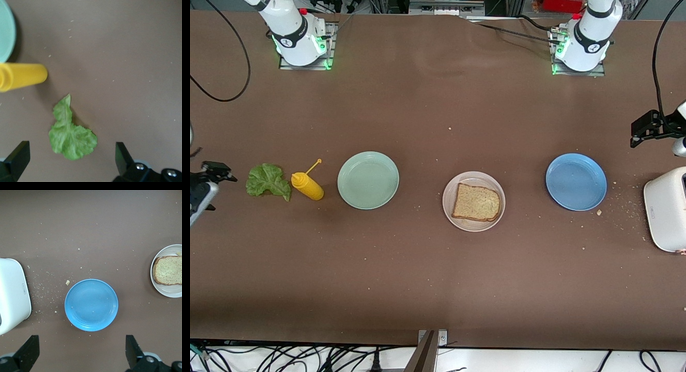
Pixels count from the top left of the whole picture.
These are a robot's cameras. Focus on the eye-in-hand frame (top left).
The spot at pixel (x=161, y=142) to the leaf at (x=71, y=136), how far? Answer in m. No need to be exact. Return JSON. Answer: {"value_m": 0.21}
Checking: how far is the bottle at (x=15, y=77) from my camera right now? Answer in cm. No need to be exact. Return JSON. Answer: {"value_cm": 24}
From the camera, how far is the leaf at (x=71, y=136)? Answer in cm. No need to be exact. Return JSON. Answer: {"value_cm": 37}
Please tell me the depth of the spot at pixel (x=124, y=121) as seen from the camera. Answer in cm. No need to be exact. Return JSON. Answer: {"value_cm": 35}
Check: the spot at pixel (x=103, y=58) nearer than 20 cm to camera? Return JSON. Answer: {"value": false}
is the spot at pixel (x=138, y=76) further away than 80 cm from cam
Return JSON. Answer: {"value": false}
